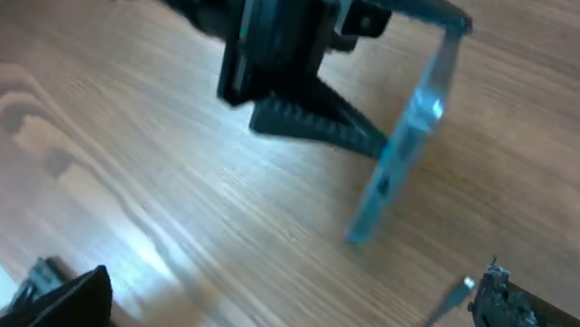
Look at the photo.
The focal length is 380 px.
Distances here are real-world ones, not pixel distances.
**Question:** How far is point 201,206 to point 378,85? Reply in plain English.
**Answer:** Estimated: 0.255 m.

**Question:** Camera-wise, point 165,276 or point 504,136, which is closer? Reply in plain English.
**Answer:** That would be point 504,136.

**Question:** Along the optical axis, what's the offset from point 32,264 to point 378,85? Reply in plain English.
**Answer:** Around -0.086 m, I think.

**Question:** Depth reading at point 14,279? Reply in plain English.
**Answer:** Maybe 0.521 m.

